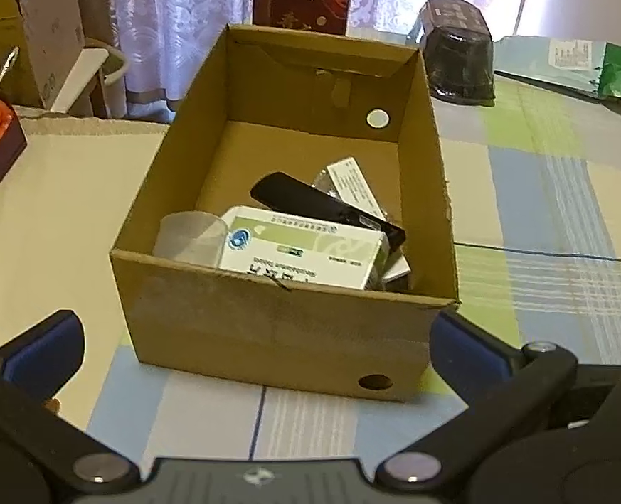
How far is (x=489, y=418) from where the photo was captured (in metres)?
0.08

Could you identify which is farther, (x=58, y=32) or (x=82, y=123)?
(x=58, y=32)

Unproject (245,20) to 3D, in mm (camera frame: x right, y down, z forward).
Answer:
(-211, -770, 1647)

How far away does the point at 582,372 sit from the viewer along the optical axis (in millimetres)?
91

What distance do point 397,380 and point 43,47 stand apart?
110.7 cm

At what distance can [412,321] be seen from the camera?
1.023 feet

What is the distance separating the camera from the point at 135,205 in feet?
1.09

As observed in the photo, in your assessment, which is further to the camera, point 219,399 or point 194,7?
point 194,7

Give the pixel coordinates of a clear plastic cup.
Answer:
[189,234]

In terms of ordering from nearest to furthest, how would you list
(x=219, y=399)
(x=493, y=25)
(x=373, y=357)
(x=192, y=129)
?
(x=373, y=357)
(x=219, y=399)
(x=192, y=129)
(x=493, y=25)

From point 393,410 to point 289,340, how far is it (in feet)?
0.37

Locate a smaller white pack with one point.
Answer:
[353,181]

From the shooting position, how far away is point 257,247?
38.2 centimetres

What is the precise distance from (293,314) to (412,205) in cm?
20.8

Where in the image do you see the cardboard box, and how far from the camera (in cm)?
(285, 338), 33.7 cm

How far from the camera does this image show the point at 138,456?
34.1cm

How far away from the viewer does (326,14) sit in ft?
1.91

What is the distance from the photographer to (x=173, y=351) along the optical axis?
0.37m

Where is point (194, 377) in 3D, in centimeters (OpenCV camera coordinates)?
(-8.6, 9.7, 39.0)

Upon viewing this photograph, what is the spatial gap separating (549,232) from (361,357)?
30.9 cm
